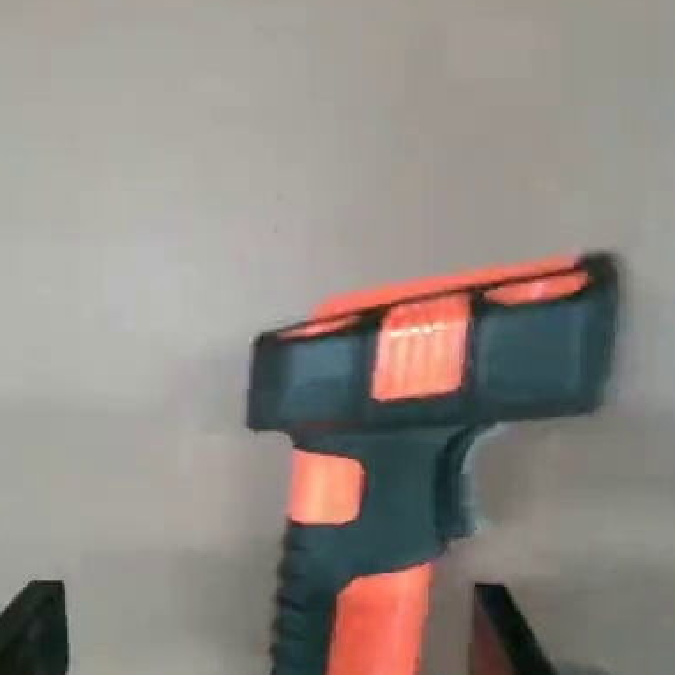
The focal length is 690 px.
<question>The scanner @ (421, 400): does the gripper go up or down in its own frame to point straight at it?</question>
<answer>Up</answer>
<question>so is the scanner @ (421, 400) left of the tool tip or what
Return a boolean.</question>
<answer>False</answer>
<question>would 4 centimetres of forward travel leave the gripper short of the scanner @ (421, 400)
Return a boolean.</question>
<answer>False</answer>
